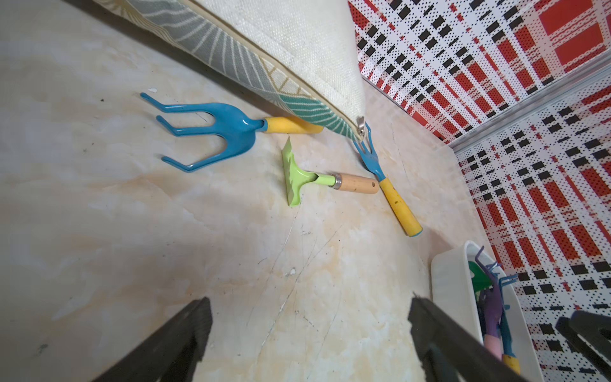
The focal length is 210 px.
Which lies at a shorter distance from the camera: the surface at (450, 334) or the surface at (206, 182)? surface at (450, 334)
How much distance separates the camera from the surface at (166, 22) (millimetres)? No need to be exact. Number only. 165
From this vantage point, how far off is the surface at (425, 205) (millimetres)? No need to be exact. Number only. 459
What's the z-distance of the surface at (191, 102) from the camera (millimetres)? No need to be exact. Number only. 234
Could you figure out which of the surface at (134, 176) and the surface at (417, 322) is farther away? surface at (134, 176)
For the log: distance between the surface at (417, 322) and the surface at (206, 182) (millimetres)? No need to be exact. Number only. 196
